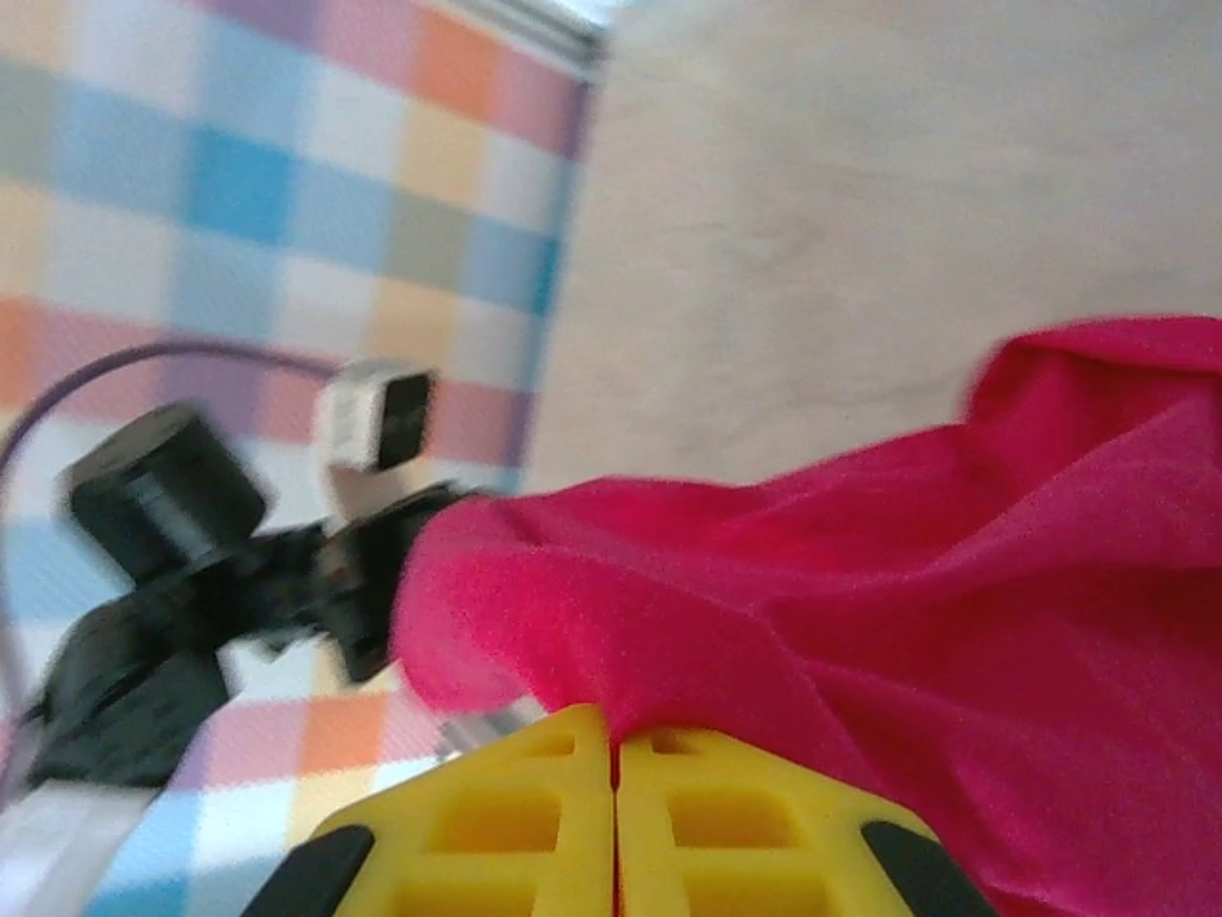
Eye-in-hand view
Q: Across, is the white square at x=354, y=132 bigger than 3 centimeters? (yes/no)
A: Yes.
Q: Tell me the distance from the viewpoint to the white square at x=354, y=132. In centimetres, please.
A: 70
